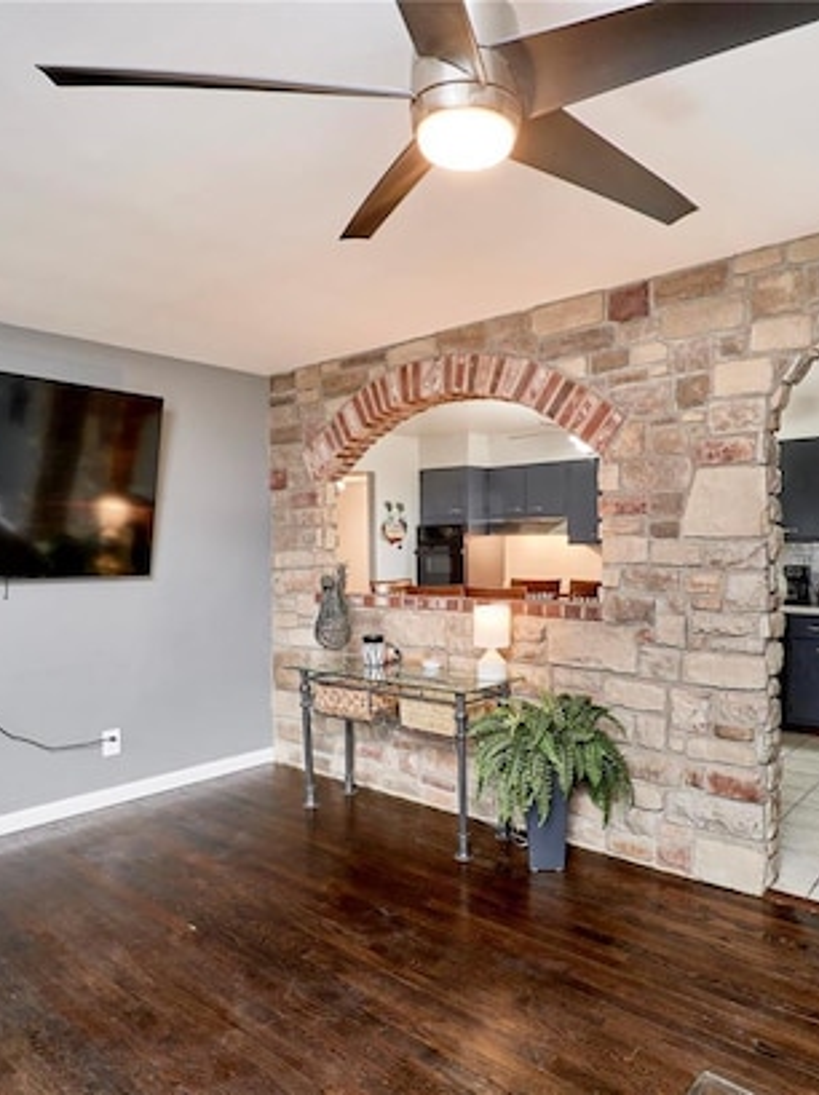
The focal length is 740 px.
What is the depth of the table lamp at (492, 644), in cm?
346.7
